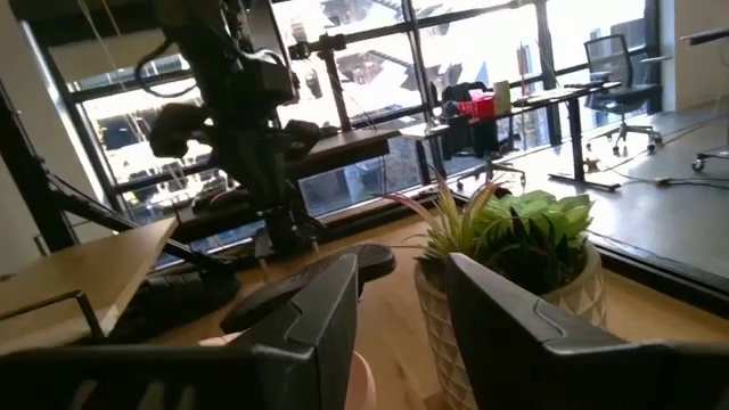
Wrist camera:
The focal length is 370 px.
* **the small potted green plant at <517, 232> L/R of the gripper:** right
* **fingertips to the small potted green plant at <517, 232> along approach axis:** 0.116 m
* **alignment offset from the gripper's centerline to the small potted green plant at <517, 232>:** right: 0.081 m, down: 0.042 m
